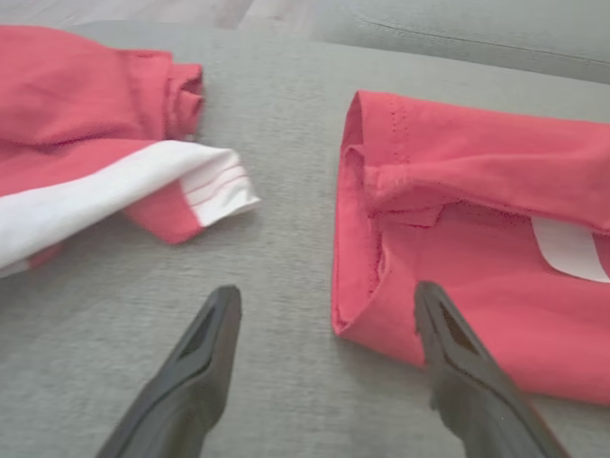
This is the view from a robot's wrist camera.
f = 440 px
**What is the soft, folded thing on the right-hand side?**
It is a folded piece of cloth, possibly a garment.

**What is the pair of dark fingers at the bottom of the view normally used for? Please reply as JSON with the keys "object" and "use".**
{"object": "gripper fingers", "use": "grasping and holding things"}

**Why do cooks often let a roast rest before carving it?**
Resting helps the meat hold on to its juices when it is cut.

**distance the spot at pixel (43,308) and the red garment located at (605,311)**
About 7.7in.

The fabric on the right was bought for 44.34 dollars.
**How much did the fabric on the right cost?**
44.34 dollars

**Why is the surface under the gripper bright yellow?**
It isn't yellow; it's grey.

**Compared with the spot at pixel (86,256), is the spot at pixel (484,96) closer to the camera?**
No.

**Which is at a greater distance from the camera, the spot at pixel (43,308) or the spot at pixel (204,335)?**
The spot at pixel (43,308).

